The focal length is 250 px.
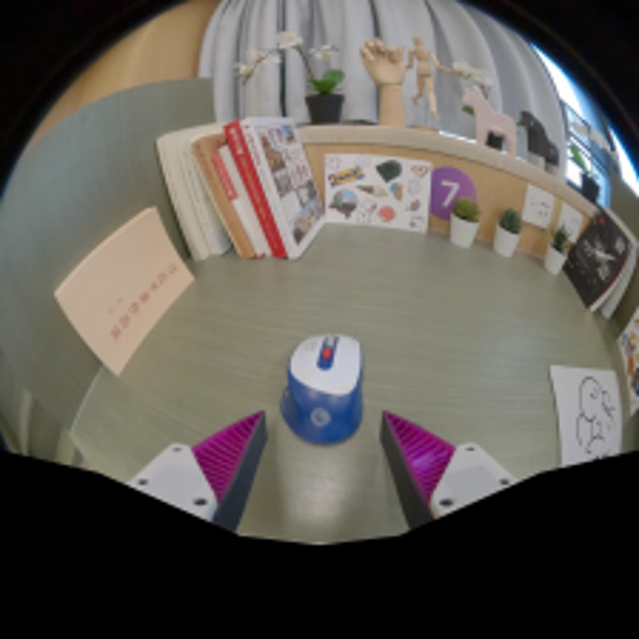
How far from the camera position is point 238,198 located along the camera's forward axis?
33.7 centimetres

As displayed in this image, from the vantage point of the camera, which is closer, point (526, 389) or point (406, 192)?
point (526, 389)

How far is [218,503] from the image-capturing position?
6.4 cm

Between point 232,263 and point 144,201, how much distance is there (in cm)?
20.1

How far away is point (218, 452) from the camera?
0.102 meters

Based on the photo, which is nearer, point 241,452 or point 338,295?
point 241,452

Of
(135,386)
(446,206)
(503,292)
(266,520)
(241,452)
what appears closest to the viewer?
(241,452)

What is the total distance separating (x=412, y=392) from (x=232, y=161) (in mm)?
378

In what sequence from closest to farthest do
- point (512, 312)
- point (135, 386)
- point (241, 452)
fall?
1. point (241, 452)
2. point (135, 386)
3. point (512, 312)

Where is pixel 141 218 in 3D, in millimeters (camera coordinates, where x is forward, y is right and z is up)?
(277, -267, 150)

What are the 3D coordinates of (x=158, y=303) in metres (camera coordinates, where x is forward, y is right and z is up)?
(0.321, -0.245, 0.023)

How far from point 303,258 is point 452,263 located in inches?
9.82

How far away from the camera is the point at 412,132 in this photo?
0.337 metres

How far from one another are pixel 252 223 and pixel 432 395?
344 millimetres

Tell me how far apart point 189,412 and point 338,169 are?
1.541 ft

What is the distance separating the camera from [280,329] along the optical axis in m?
0.290

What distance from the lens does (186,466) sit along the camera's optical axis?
0.264 ft

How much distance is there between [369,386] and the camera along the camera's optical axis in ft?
0.749

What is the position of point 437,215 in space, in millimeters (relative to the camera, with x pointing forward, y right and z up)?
(434, 238, 209)

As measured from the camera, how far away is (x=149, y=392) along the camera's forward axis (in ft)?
0.760

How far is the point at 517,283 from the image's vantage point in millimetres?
326

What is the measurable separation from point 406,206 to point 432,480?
47.0cm

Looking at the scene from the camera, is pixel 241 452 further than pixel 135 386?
No
